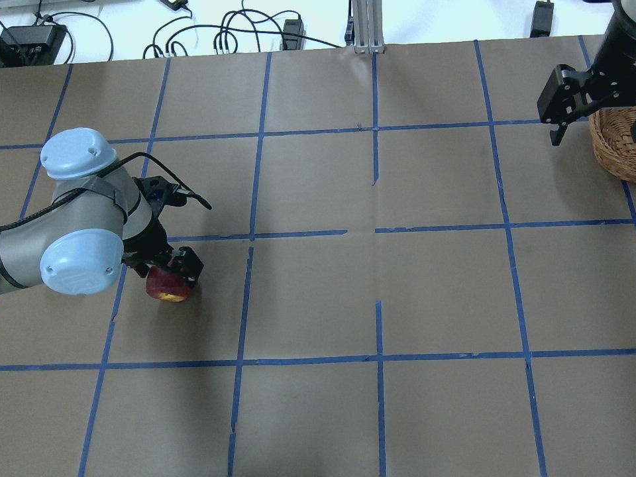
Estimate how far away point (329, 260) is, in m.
0.865
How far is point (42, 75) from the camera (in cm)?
109.8
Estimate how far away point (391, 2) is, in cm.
124.6
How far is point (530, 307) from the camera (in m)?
0.807
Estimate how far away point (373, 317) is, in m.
0.810
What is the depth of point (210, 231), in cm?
90.4
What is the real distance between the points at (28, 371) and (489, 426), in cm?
79.1
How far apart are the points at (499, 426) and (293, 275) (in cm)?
43.5
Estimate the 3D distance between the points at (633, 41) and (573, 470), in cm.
60.9
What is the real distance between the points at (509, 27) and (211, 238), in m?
0.905
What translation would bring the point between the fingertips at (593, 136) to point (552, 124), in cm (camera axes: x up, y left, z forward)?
0.8, 5.8, -2.5
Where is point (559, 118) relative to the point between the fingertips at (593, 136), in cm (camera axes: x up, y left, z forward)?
1.1, 5.8, -4.3
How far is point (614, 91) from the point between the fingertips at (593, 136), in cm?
9.5
